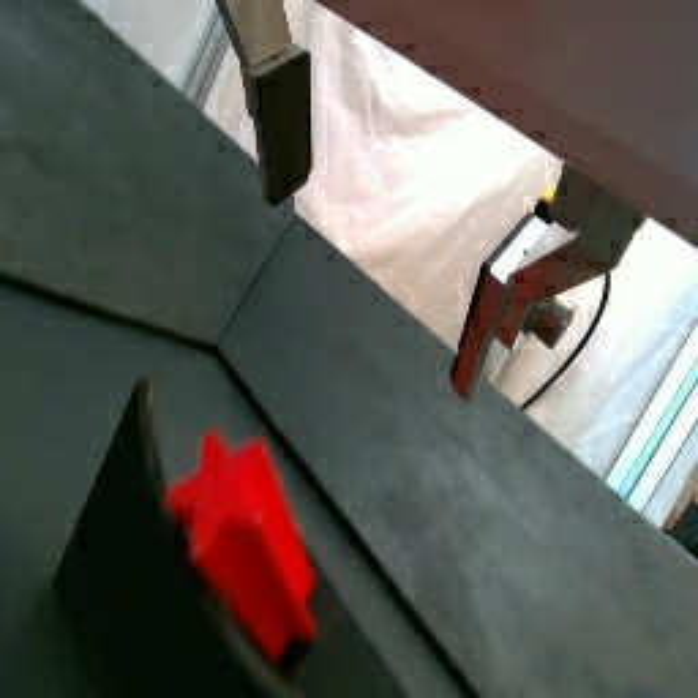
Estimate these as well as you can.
Input: What's the distance from my viewpoint to the spot at pixel (350, 505)?
Output: 36.8 centimetres.
Input: Can you see whether the spot at pixel (85, 429) or the spot at pixel (244, 505) is farther from the camera?
Output: The spot at pixel (85, 429).
Input: Distance of the spot at pixel (129, 353) from the lens?
Output: 35.5 centimetres.
Input: Please estimate how far the spot at pixel (350, 505) lies from the spot at pixel (227, 328).
Output: 21.7 centimetres.
Input: Is the spot at pixel (650, 399) nearer to the camera than the spot at pixel (167, 609), or the other way round?
Output: The spot at pixel (167, 609).
